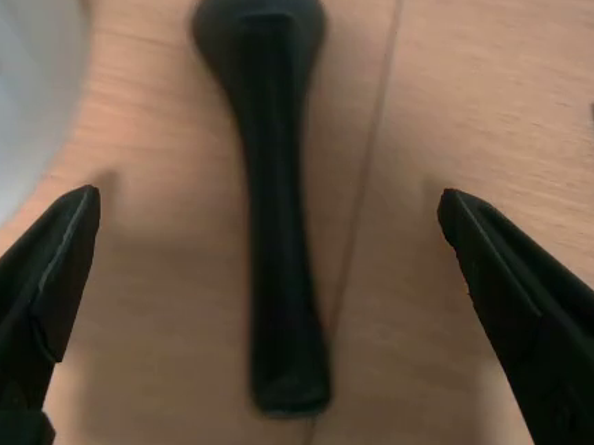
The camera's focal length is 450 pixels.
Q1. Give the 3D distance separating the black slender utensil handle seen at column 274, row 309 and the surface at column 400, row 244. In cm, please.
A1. 4.6 centimetres

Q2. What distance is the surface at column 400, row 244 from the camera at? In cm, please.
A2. 15.0 centimetres

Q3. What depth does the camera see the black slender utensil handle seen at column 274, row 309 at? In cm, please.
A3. 13.4 centimetres

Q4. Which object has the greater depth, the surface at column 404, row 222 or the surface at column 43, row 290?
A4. the surface at column 404, row 222

